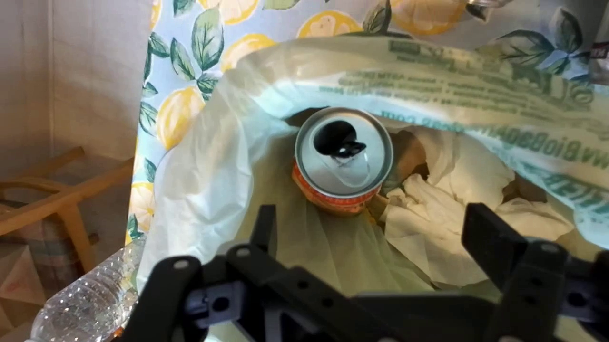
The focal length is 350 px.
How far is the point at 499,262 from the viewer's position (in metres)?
0.132

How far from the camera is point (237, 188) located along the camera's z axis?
15.3 cm

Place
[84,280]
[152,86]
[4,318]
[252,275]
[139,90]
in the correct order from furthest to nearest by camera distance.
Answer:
[139,90], [4,318], [152,86], [84,280], [252,275]

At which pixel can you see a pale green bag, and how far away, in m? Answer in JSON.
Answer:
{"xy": [200, 171], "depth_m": 0.145}

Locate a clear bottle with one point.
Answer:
(91, 295)

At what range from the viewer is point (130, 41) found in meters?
1.179

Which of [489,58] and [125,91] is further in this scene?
[125,91]

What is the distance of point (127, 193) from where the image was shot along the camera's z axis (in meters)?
1.408

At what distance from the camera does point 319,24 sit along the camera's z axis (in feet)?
1.035

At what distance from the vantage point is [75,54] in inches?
49.12

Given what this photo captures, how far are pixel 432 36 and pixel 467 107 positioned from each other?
0.680 feet

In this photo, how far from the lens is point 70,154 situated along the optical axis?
135.5 cm

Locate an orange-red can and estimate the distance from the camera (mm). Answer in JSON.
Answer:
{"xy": [344, 159], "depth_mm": 178}

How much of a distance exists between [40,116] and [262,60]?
1552 mm

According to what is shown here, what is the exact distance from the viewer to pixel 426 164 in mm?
314

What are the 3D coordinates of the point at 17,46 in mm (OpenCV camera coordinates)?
(-957, -420, 1156)

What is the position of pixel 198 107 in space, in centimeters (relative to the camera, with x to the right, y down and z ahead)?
(-11.7, -7.2, 37.6)

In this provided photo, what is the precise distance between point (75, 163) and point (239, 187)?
5.136 feet

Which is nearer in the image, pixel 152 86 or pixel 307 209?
pixel 307 209

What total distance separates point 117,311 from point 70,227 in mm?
827
